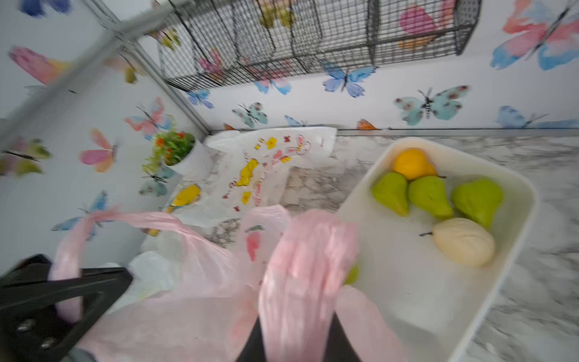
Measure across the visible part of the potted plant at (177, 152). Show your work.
Real size ~ 11.7 cm
Opposite edges: (177, 171), (179, 132)
Size in the image = sqrt((179 - 177)**2 + (171 - 132)**2) = 39 px
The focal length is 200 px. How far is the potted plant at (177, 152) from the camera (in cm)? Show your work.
Distance = focal length * real size / size in the image = 200 * 11.7 / 39 = 60.0 cm
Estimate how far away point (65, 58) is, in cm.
53.1
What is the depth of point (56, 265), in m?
0.15
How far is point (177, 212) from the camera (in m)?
0.57
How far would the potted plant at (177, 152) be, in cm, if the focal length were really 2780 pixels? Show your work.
Distance = focal length * real size / size in the image = 2780 * 11.7 / 39 = 834.0 cm
